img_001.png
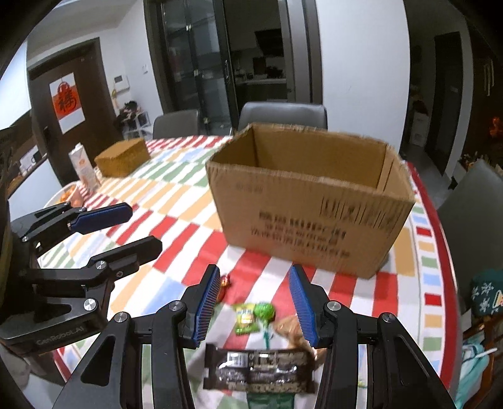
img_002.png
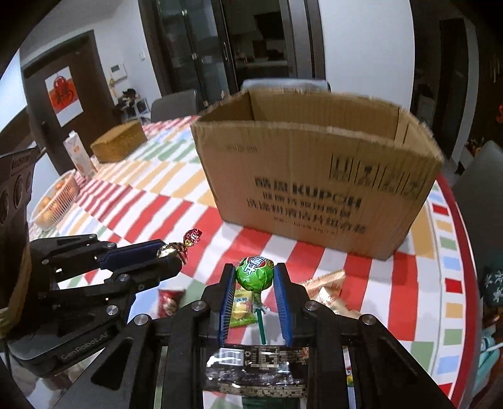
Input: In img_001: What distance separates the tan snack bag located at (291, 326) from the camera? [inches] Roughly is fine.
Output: It's about 8 in away.
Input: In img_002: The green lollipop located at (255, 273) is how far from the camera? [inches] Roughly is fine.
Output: The camera is 5 in from the green lollipop located at (255, 273).
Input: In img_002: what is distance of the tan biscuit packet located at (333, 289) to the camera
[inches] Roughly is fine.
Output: Looks like 6 in.
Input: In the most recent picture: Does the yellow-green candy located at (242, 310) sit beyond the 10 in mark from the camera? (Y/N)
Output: N.
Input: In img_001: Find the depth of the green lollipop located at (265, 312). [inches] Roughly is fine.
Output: Estimated at 8 in.
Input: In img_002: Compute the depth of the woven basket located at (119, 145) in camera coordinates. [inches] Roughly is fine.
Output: Estimated at 21 in.
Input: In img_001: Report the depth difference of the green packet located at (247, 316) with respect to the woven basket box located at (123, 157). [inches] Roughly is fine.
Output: My estimate is -14 in.
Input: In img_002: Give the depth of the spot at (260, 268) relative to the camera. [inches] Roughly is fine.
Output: 5 in from the camera.
